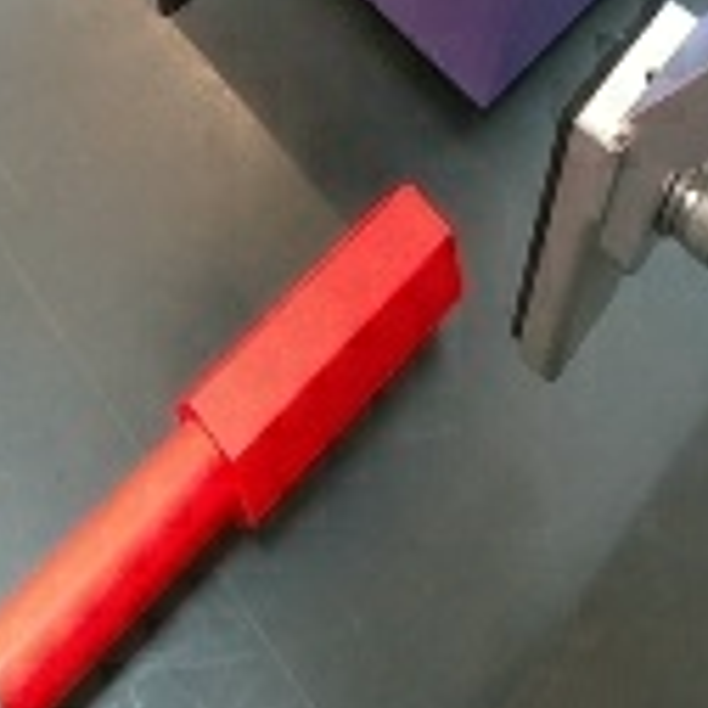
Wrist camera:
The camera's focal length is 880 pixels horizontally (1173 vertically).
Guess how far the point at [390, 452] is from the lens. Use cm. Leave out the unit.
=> 17.0
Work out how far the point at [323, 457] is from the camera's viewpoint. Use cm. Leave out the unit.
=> 16.8
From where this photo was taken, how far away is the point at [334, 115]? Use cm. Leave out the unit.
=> 20.1
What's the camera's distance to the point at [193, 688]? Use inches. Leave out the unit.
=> 5.9
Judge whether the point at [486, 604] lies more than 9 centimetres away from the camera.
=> Yes.
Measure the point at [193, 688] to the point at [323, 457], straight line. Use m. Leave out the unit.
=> 0.040
